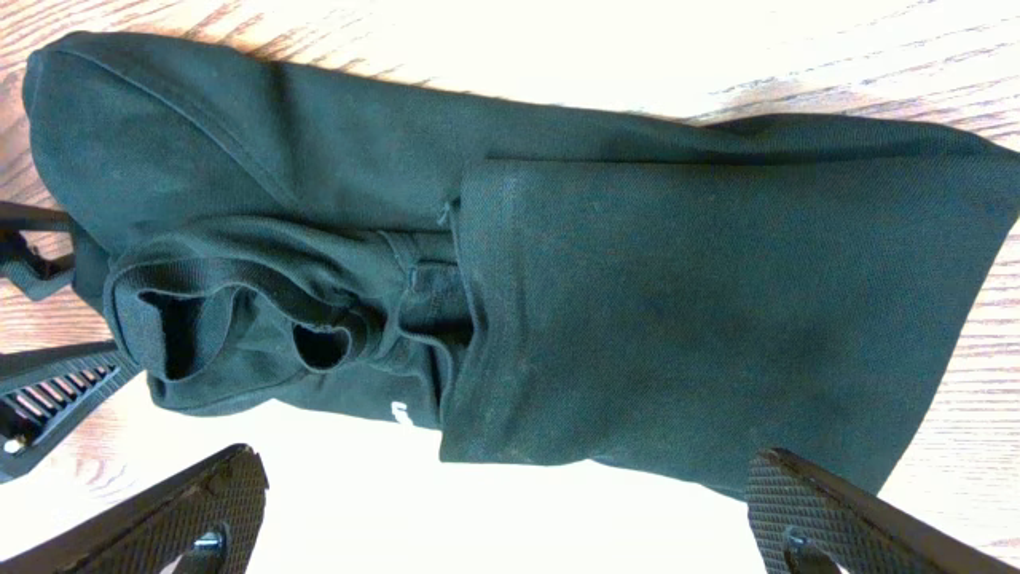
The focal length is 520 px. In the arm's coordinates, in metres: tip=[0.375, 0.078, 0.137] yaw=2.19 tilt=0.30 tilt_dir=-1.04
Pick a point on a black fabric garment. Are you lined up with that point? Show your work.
Black fabric garment: at (643, 294)
Spot straight below the gripper: (598, 258)
Gap right in the picture ≈ 0.018 m
Gap up in the picture ≈ -0.014 m
Picture right, in the arm's axes = (cos(yaw), sin(yaw)) = (cos(2.19), sin(2.19)) = (-0.580, 0.814)
Picture up, in the arm's axes = (-sin(yaw), cos(yaw)) = (-0.814, -0.580)
Move = gap right × picture right + gap up × picture up = 0.018 × (-0.580, 0.814) + (-0.014) × (-0.814, -0.580) = (0.001, 0.023) m
New position = tip + move = (0.375, 0.078) + (0.001, 0.023) = (0.376, 0.101) m
Distance to move = √(0.001² + 0.023²) = 0.023 m
Lined up (within 0.02 m)? 0.023 ≥ 0.02, so no
